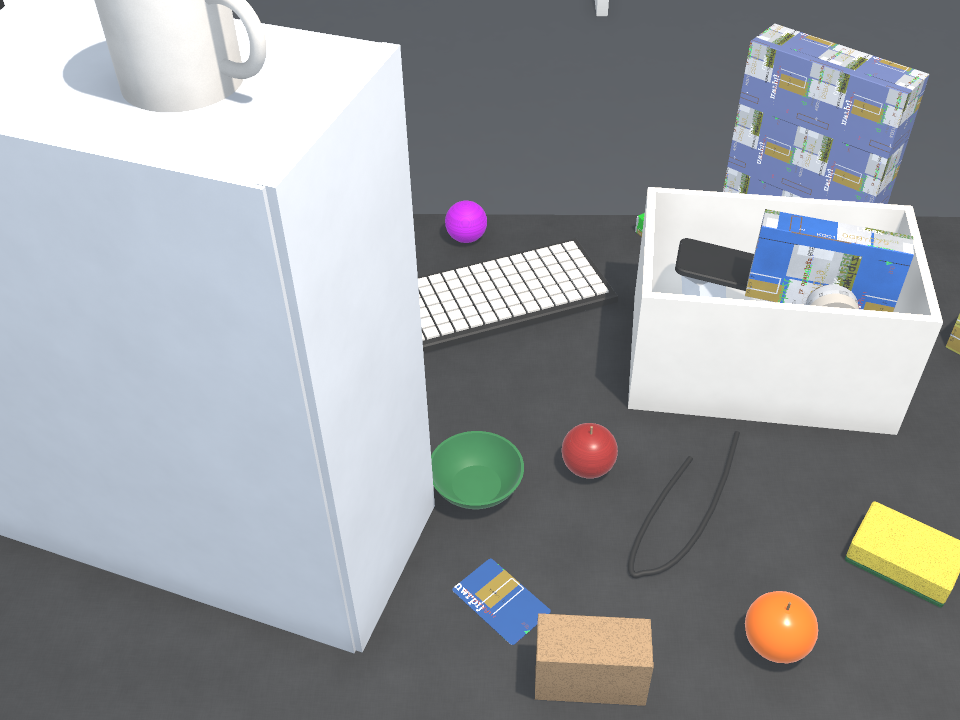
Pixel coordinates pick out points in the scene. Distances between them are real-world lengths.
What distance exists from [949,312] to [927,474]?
0.929 feet

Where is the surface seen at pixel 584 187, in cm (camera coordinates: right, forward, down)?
(26.2, 254.3, -43.3)

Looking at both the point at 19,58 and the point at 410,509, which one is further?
the point at 410,509

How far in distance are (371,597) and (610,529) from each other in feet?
0.866

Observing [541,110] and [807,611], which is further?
[541,110]

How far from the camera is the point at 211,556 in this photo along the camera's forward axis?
3.023 ft

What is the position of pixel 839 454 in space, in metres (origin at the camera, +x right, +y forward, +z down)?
(0.396, 1.118, 0.104)

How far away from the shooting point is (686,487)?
108.8 centimetres

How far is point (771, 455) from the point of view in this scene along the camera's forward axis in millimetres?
1118

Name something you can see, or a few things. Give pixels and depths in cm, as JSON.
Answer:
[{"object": "card", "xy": [501, 601], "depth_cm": 99.0}, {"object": "box", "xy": [827, 260], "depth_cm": 106.3}]

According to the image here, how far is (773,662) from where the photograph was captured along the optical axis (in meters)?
0.940

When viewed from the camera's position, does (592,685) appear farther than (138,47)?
Yes

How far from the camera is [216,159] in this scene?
610mm

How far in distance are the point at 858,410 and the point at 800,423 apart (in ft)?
0.209

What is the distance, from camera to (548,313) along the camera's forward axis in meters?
1.272

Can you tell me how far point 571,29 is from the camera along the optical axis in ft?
10.332

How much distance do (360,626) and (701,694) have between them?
31.6 cm

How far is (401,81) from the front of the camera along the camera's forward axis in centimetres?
72.6
